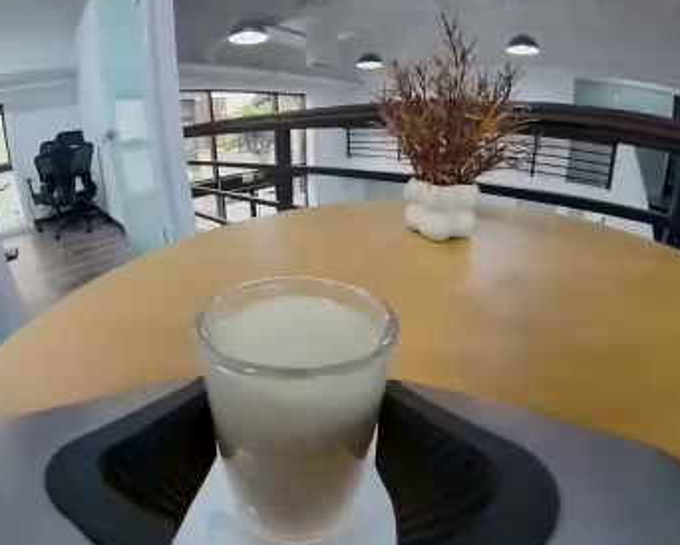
depth at the surface at (217, 253) (inches): 15
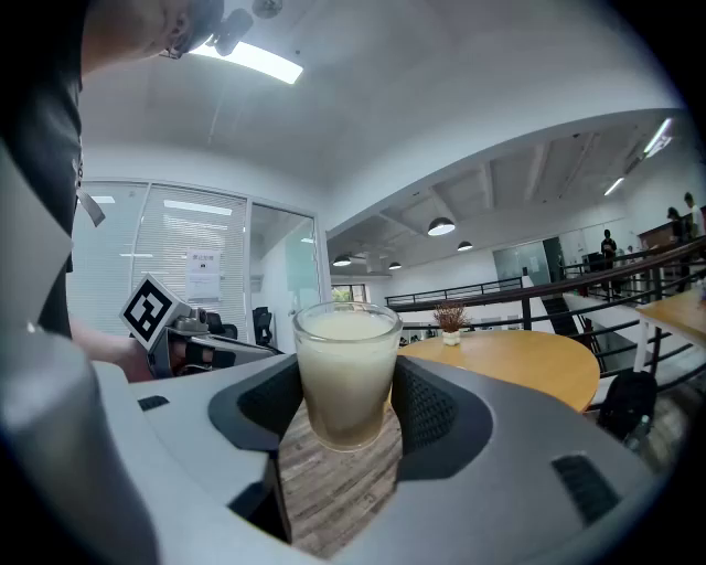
depth at the cup at (345, 370) (inches): 3
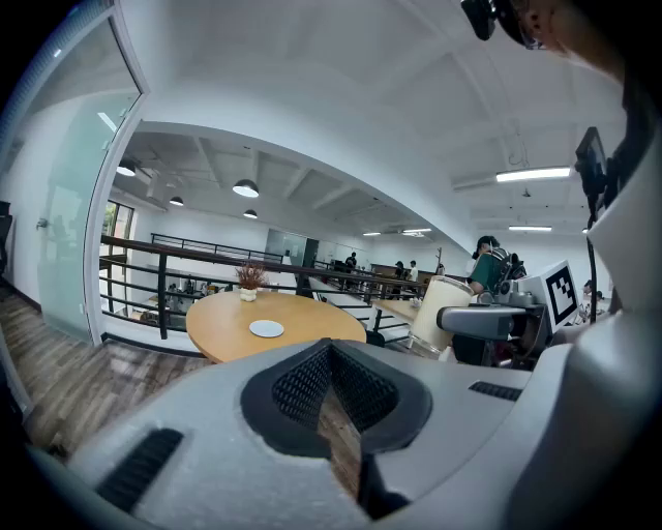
depth at the cup at (432, 312) (inches): 6
